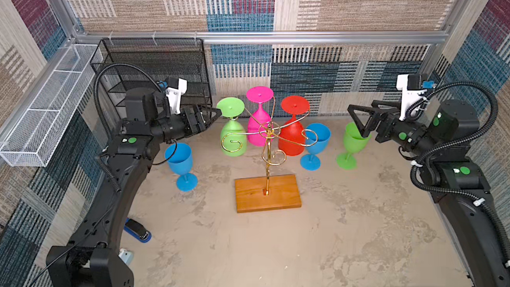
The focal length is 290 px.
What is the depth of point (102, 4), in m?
0.88
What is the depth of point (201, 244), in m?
0.90
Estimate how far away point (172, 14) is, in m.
0.91
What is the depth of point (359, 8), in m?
0.91
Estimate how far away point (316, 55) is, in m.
1.05
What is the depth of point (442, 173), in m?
0.51
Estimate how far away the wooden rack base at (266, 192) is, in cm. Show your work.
Edges: (234, 196), (299, 189)
Real size: about 22.0 cm
Size in pixels = sqrt((299 - 234)^2 + (196 - 189)^2) = 65 px
Depth = focal length * real size / size in pixels = 290 * 22.0 / 65 = 98.2 cm
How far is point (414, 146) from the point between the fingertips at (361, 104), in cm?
15.2
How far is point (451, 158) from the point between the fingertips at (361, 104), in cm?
21.9
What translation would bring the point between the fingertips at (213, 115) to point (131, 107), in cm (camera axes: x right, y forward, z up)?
-14.0, -17.7, -0.4
